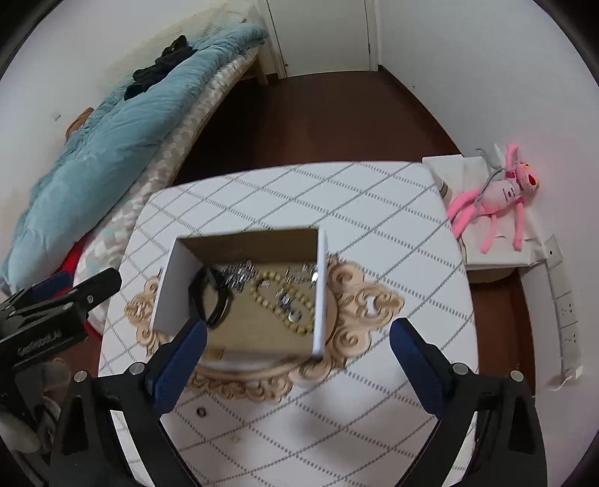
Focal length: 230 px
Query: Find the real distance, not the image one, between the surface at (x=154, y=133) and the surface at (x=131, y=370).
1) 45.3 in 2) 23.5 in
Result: 2) 23.5 in
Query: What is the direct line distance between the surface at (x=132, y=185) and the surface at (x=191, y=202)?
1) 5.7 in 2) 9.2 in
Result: 2) 9.2 in
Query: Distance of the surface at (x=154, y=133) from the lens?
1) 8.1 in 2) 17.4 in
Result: 2) 17.4 in
